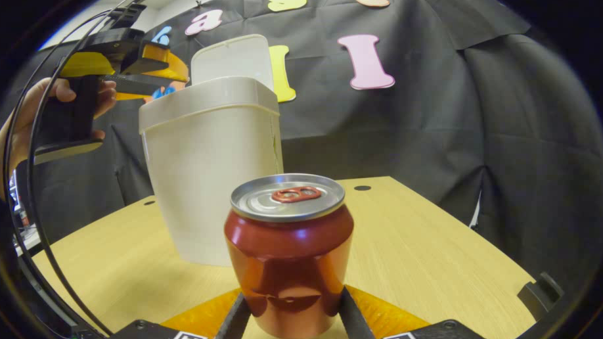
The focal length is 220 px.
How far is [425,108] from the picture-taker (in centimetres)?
65.0

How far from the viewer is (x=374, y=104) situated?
690 mm

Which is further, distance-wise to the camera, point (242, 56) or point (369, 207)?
point (369, 207)

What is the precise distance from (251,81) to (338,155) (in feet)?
1.809

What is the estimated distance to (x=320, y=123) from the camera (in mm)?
743

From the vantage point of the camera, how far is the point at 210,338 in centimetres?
5.9

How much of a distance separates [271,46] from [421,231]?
35.00 inches

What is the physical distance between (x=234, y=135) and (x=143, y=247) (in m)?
0.354

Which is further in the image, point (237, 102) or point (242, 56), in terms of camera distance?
point (242, 56)

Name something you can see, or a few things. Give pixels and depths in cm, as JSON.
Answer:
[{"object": "can", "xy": [289, 253], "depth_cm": 7.5}, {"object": "counter", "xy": [420, 243], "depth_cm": 28.0}]

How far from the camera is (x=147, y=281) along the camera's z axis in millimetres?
214

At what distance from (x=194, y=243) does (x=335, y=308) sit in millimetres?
262

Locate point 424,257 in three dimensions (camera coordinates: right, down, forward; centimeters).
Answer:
(17.9, 13.6, 23.8)

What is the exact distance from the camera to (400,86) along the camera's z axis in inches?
25.72

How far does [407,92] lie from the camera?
654 mm

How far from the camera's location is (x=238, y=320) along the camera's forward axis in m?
0.087

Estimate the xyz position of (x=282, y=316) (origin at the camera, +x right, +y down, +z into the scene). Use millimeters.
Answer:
(-10, 89, 87)

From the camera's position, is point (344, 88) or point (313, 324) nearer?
point (313, 324)
